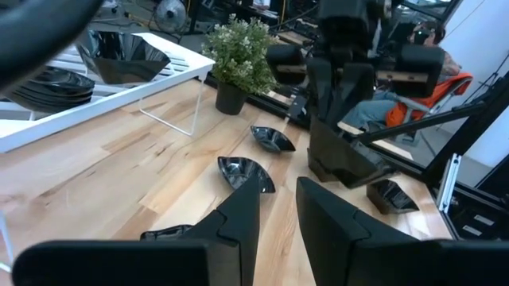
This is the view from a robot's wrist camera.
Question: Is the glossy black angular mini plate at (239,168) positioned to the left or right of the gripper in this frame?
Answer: left

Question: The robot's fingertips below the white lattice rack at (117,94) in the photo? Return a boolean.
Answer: True.

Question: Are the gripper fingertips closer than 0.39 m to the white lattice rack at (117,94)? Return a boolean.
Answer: true

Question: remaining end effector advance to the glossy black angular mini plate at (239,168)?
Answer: Around 30.8 cm forward.

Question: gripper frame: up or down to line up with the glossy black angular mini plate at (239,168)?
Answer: It's down in the gripper's frame.

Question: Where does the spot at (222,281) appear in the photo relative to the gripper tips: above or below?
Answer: The spot at (222,281) appears below the gripper tips in the photo.

